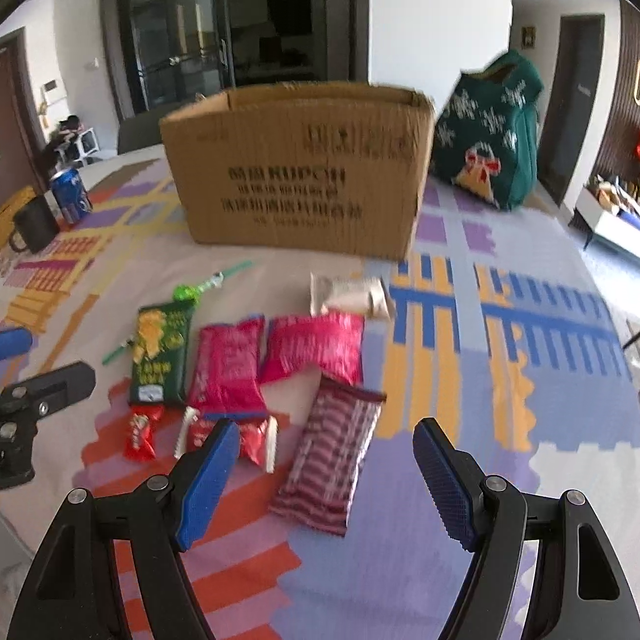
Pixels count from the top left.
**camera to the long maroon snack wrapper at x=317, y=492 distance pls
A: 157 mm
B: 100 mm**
A: 157 mm

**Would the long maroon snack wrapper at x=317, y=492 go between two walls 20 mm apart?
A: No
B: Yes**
A: No

